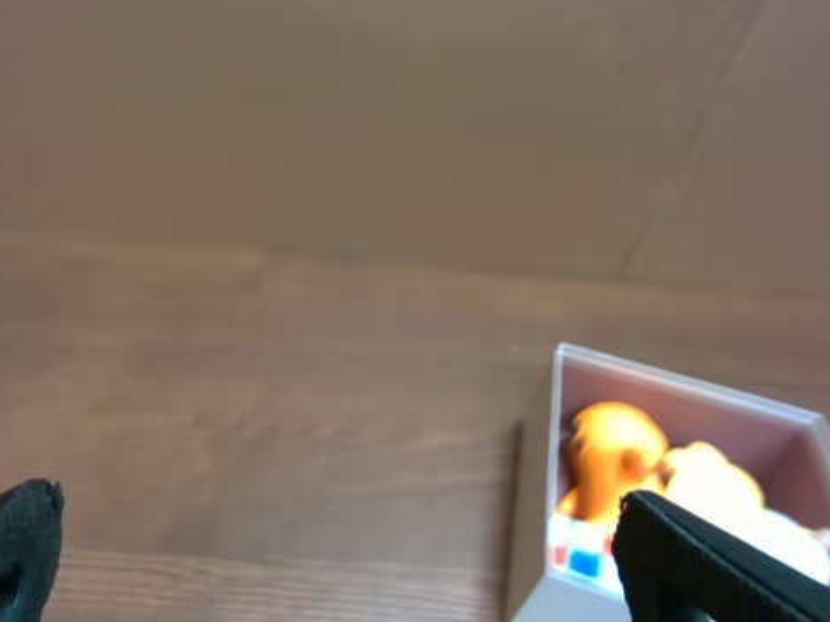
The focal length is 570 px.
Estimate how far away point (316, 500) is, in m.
0.427
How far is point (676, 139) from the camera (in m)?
0.581
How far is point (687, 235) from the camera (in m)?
0.658
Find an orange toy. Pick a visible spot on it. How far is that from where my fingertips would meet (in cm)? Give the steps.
Where the fingertips would meet: pixel (336, 509), depth ≈ 9.5 cm
Orange toy: pixel (617, 440), depth ≈ 42.1 cm
Ahead = object depth − fingertip depth = 42.1 − 9.5 = 32.6 cm
Right of the fingertips ≈ 20.6 cm
Down from the fingertips ≈ 6.5 cm
Total distance = √(ahead² + right² + down²) = √(32.6² + 20.6² + 6.5²) = 39.1 cm
